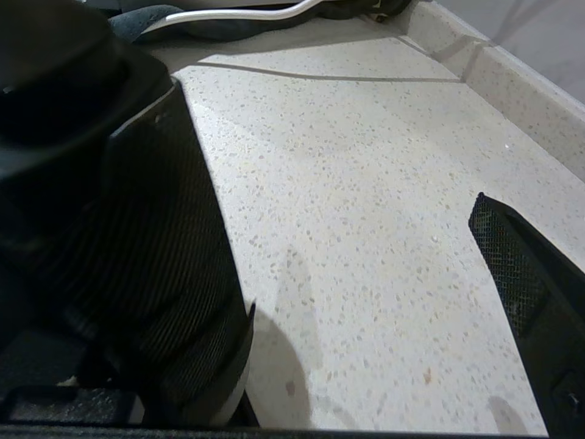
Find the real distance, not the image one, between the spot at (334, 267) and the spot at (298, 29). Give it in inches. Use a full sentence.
The Euclidean distance from the spot at (334, 267) to the spot at (298, 29) measures 12.8 inches.
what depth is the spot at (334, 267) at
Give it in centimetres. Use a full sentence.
From the lens, the spot at (334, 267) is about 26.1 centimetres away.
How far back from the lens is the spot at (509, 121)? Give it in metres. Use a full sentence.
The spot at (509, 121) has a depth from the camera of 0.402 metres.
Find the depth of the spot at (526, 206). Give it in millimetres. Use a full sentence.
The spot at (526, 206) lies at roughly 320 millimetres from the camera.
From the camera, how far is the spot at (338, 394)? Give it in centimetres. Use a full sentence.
The distance from the camera to the spot at (338, 394) is 20.8 centimetres.
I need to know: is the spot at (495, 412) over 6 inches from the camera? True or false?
True
